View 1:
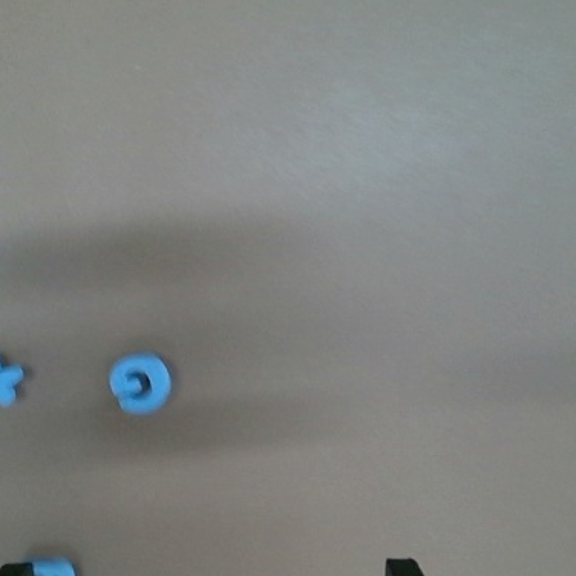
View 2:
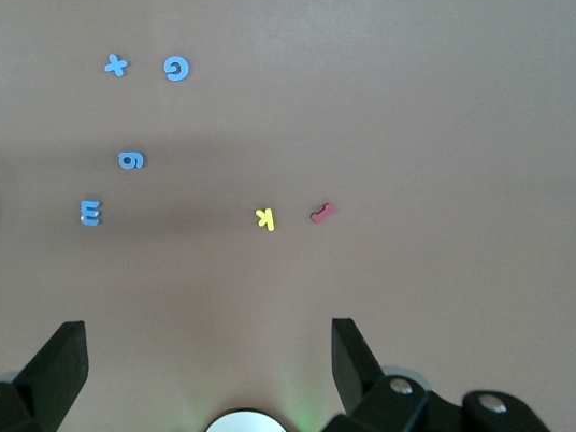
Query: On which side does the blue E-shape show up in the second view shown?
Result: left
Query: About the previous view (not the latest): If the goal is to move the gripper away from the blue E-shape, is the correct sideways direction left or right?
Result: right
